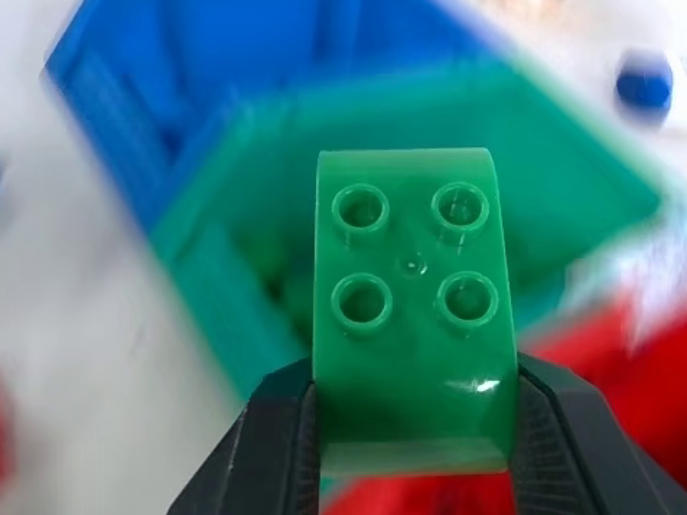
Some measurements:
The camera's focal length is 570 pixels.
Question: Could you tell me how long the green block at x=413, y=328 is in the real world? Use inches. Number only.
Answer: 2.1

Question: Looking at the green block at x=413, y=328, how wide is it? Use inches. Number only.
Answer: 1.2

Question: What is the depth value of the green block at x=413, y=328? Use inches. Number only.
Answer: 3.5

